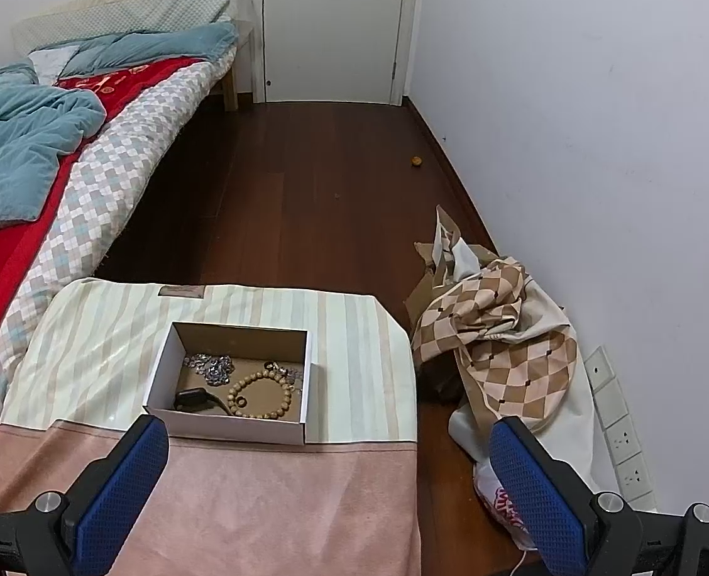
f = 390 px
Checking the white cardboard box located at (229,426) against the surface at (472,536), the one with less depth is the white cardboard box located at (229,426).
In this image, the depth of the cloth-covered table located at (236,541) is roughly 13.3 in.
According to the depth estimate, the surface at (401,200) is 61.8 in from the camera.
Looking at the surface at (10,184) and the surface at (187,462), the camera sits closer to the surface at (187,462).
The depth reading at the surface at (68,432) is 14.5 in.
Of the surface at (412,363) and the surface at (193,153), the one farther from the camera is the surface at (193,153).
